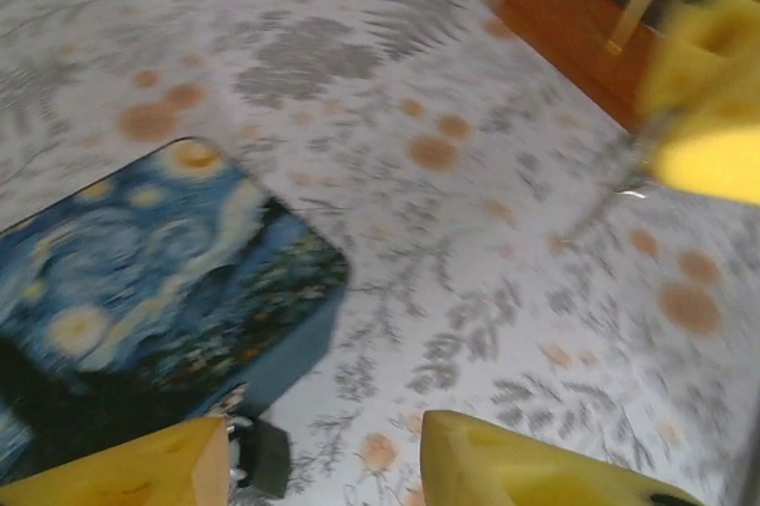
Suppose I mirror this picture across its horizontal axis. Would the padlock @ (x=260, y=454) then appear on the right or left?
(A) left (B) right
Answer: (A) left
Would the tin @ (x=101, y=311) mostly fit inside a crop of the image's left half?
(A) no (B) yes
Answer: (B) yes
